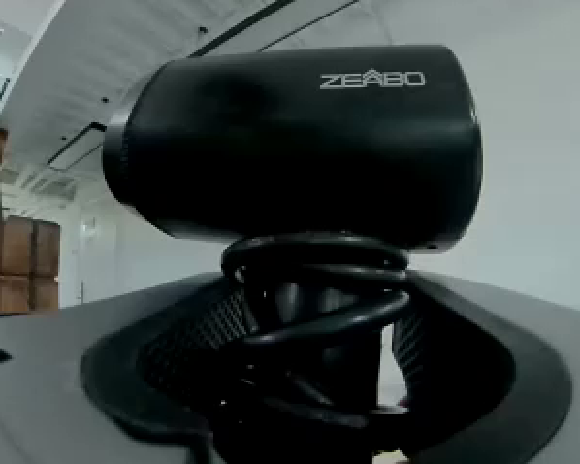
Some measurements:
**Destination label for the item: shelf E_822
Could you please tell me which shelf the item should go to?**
The item should go to shelf E_822.

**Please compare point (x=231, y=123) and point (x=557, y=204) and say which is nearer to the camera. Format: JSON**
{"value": "point (x=231, y=123)"}

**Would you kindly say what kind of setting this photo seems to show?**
An indoor room with pale walls

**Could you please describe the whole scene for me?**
A glossy black cylinder marked ZEABO sits in the middle of the view, with a black cable coiled beneath it. Grey and black curved parts surround its base. Behind it are pale walls, a light ceiling with dark strips, and some brown box-like shapes at the left.

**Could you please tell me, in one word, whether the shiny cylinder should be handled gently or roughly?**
Gently

